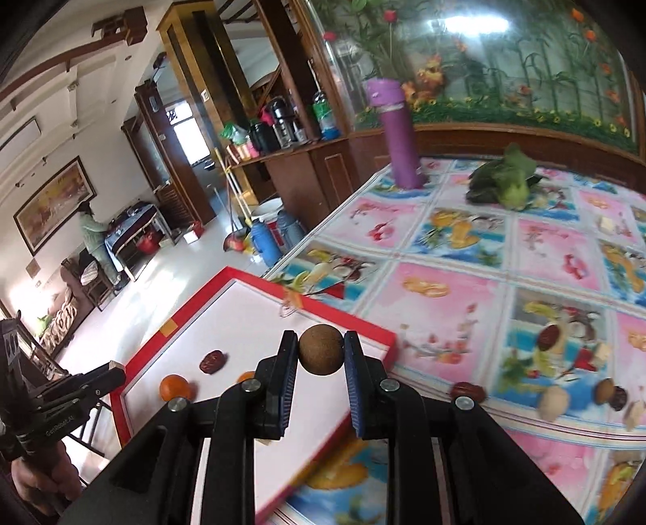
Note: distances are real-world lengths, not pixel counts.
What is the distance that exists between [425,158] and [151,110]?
370.5 centimetres

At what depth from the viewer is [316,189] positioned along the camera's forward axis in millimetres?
1502

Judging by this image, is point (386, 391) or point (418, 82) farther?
point (418, 82)

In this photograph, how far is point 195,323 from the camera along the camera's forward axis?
0.312m

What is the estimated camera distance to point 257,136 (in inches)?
57.18

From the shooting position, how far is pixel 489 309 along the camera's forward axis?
0.203 meters

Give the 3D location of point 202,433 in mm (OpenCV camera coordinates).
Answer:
(-38, 51, 61)

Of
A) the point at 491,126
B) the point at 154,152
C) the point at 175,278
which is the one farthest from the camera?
the point at 154,152

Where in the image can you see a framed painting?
(54, 202)

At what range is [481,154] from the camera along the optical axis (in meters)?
0.895

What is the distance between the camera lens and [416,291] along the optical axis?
256mm

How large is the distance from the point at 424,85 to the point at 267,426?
1368 mm

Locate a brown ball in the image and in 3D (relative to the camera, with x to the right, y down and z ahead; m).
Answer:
[321,355], at (0.001, 0.038, 0.110)

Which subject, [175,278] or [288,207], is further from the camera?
[175,278]

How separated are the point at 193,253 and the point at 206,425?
298.1cm

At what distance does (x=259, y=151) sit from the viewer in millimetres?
1522

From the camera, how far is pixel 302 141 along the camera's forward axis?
1.487m

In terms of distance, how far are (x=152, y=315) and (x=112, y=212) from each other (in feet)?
9.740

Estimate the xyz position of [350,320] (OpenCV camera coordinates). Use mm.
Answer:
(27, 41, 215)
